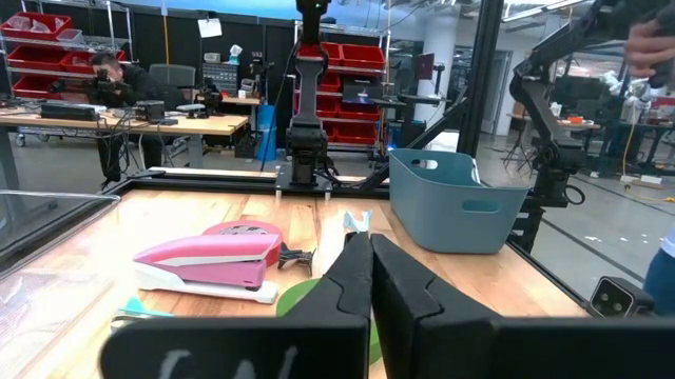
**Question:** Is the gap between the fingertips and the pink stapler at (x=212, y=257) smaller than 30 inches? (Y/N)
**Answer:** Y

